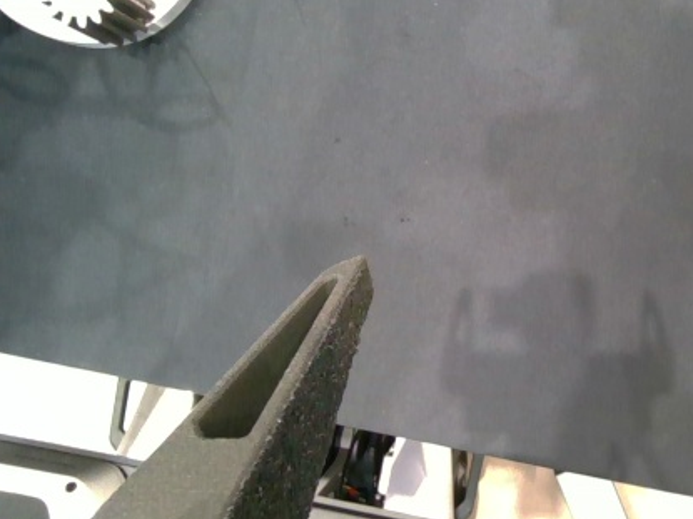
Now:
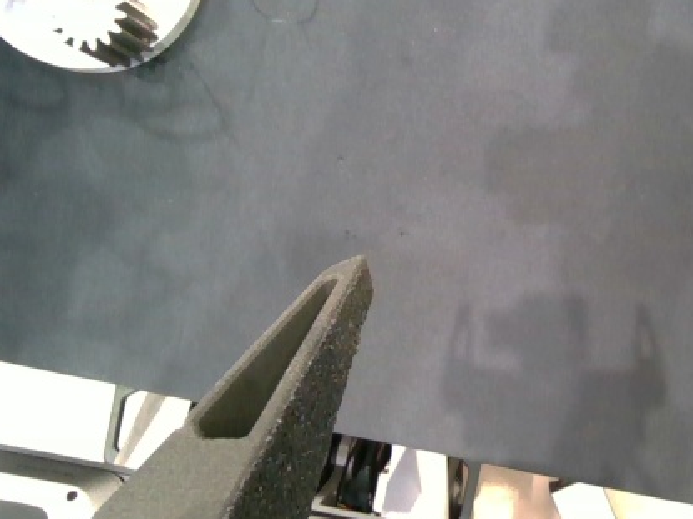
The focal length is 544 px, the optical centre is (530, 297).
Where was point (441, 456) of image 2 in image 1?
[444, 445]
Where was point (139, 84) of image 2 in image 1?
[131, 62]
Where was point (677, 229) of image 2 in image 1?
[688, 215]
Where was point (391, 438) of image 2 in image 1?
[393, 430]
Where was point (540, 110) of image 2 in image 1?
[545, 90]
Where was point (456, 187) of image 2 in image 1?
[458, 171]
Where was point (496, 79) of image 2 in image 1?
[500, 56]
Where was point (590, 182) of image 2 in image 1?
[598, 166]
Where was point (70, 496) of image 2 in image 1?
[69, 487]
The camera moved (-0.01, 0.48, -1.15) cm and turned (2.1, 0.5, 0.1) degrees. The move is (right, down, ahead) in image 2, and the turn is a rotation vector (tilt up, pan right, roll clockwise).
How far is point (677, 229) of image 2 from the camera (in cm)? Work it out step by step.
In image 1: (688, 215)
Lens distortion: small
Corrected for the turn = (688, 215) rotated by (-2.1, -0.5, -0.1) degrees = (682, 235)
Disparity in y = 235 − 229 = 6 px, too small to triangulate
Estimated depth ≈ 32.4 cm
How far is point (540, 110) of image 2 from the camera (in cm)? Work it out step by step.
In image 1: (545, 90)
Lens distortion: small
Corrected for the turn = (545, 90) rotated by (-2.1, -0.5, -0.1) degrees = (540, 113)
Disparity in y = 113 − 110 = 3 px, too small to triangulate
Estimated depth ≈ 32.3 cm
